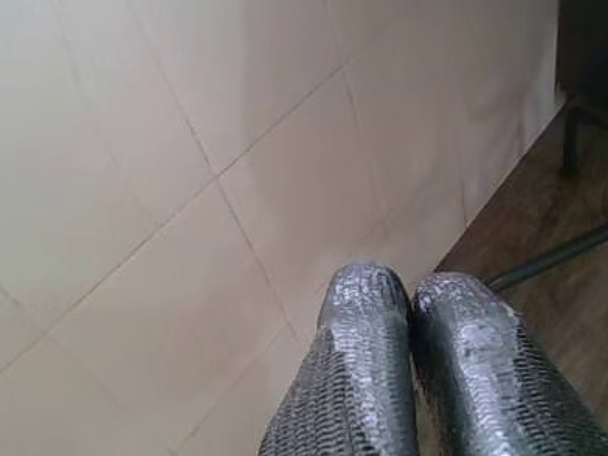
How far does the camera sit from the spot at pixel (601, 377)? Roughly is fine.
31 in
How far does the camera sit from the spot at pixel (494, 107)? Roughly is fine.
36 in
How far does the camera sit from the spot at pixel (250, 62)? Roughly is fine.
21 in
